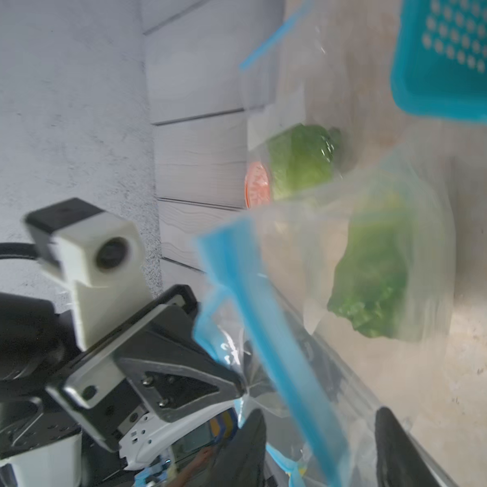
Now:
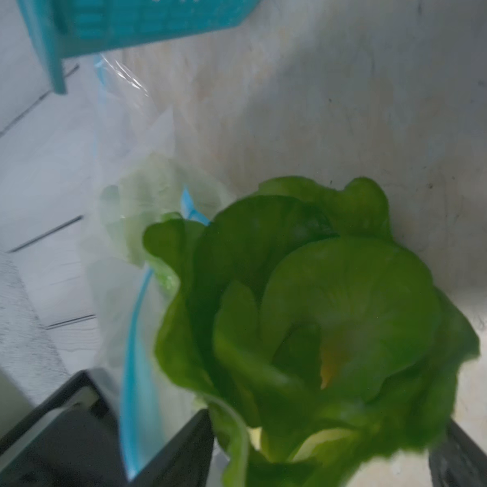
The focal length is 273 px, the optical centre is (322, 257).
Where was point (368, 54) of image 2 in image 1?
out of view
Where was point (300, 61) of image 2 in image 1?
out of view
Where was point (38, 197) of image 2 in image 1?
[189, 85]
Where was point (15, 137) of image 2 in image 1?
[190, 24]
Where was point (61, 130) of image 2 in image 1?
[225, 32]
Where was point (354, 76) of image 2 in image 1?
out of view
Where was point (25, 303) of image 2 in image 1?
[150, 172]
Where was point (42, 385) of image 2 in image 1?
[141, 243]
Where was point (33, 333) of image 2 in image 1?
[148, 199]
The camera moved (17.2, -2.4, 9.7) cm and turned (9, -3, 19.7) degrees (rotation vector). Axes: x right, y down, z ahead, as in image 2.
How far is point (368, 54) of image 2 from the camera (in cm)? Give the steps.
Match in image 1: out of view, so can't triangulate
Depth ~ 11.4 cm
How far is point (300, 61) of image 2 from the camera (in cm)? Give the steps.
Match in image 1: out of view, so can't triangulate
Depth ~ 14.3 cm
